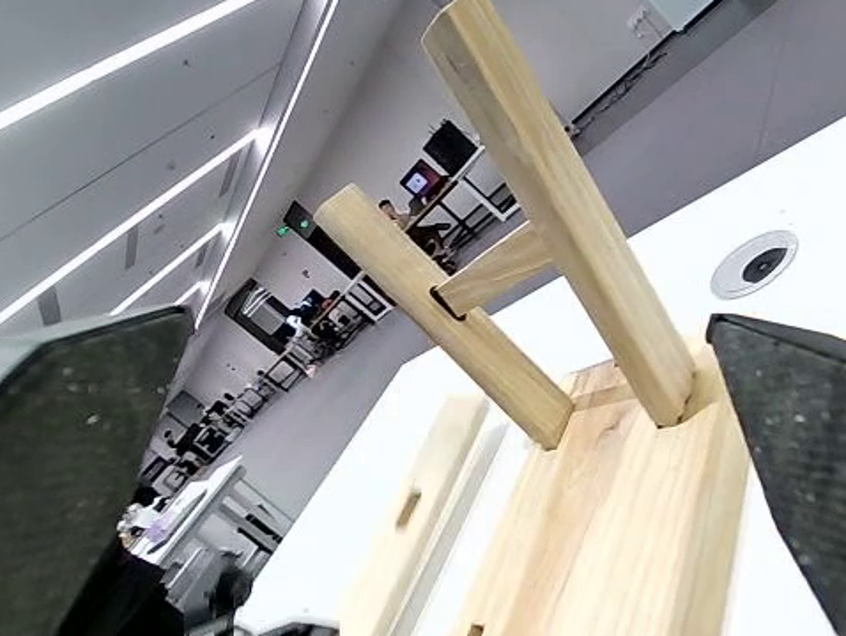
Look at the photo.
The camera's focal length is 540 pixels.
Depth to the thinner wooden bar at (475, 52), please. Roughly is fine. Answer in a sentence.
=> In this image, the depth of the thinner wooden bar at (475, 52) is roughly 217 millimetres.
The thinner wooden bar at (475, 52): how long? Roughly is fine. Answer in a sentence.
=> The longest side of the thinner wooden bar at (475, 52) is approximately 210 millimetres.
